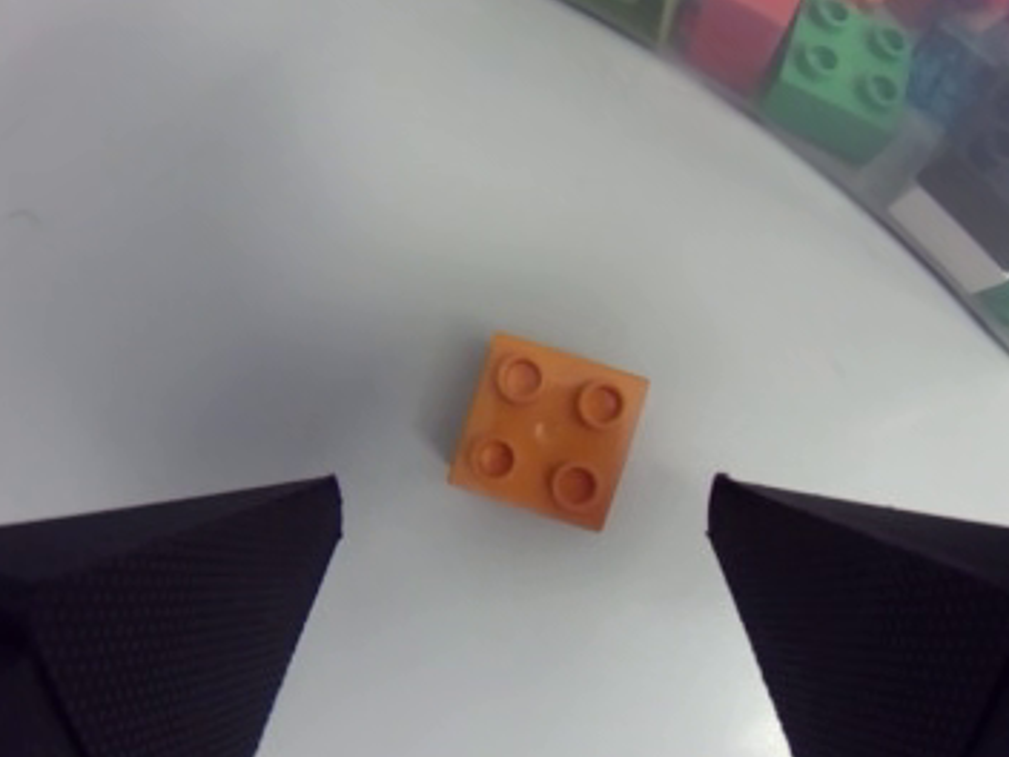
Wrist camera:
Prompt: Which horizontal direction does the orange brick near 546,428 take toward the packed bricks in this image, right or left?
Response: right

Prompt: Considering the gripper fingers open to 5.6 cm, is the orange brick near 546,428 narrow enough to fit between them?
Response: yes

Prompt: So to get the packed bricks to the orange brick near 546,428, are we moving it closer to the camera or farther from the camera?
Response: farther

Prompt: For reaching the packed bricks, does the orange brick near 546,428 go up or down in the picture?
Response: up

